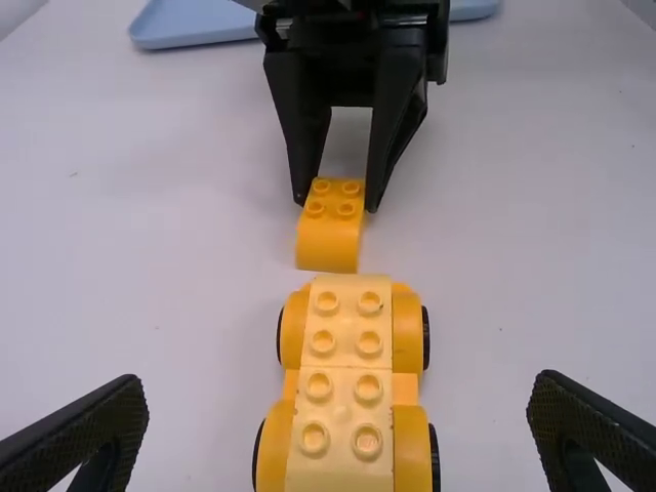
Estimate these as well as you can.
Input: how far is the yellow brick car off the gripper centerline, left or right?
Output: From here, 3 mm right.
Input: How much more forward travel do the fingers need to be level with the yellow brick car?
Output: Approx. 16 mm.
Input: In the gripper's camera frame: up or down to point at the yellow brick car?
Output: Shift down, then it points at the yellow brick car.
